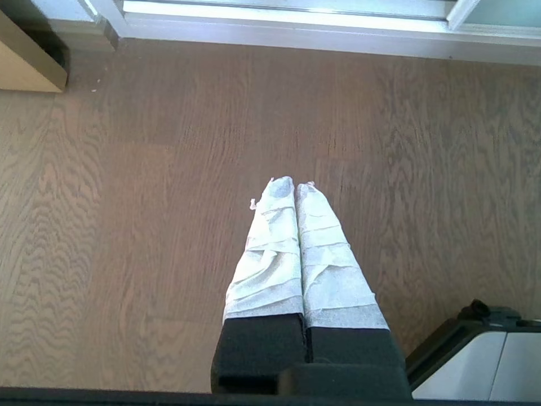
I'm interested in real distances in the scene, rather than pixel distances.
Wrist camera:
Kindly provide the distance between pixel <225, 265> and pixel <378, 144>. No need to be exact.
15 in.
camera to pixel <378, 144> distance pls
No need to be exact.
28 in.
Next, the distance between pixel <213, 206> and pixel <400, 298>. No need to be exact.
15 in.
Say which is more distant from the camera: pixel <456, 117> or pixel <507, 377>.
Pixel <456, 117>.
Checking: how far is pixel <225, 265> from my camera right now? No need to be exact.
27 in.
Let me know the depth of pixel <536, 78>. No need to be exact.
29 in.
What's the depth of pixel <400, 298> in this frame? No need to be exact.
26 in.
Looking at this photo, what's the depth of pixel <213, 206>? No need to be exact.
27 in.
